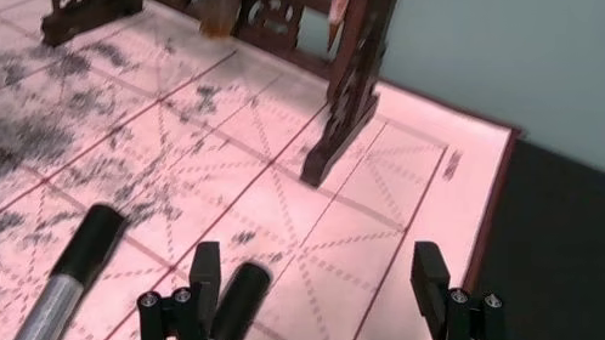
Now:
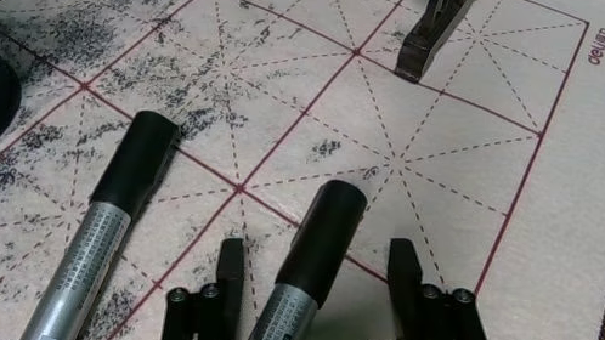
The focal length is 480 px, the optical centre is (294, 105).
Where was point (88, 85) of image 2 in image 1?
[48, 180]
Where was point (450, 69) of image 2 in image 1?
[342, 178]
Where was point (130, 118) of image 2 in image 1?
[84, 209]
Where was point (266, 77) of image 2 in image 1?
[198, 179]
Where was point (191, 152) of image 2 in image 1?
[134, 238]
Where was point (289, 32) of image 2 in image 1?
[219, 144]
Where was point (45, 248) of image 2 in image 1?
[3, 316]
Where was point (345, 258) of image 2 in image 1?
[254, 323]
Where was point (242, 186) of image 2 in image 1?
[174, 266]
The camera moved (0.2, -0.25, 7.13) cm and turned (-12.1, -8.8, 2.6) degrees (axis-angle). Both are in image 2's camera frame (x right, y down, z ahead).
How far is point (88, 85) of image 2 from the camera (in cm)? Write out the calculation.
Match in image 1: (48, 180)
Lens distortion: small
Corrected for the turn = (48, 180) rotated by (12.1, 8.8, -2.6) degrees = (138, 85)
Shift in x = 138 - 88 = 50 px
Pixels from centre = 138 - 294 = -156 px
Depth = (focal length · move right - pixels from centre · move ahead) / shift = (480 · 0.2 - (-156) · 7.13) / 50 = (96 - (-1112.28)) / 50 = 1208.28 / 50 = 24.2 cm
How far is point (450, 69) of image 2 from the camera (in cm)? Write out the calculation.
Match in image 1: (342, 178)
Lens distortion: small
Corrected for the turn = (342, 178) rotated by (12.1, 8.8, -2.6) degrees = (419, 72)
Shift in x = 419 - 450 = -31 px
Pixels from centre = 419 - 294 = 125 px
Depth = (focal length · move right - pixels from centre · move ahead) / shift = (480 · 0.2 - 125 · 7.13) / (-31) = (96 - 891.25) / (-31) = -795.25 / (-31) = 25.7 cm
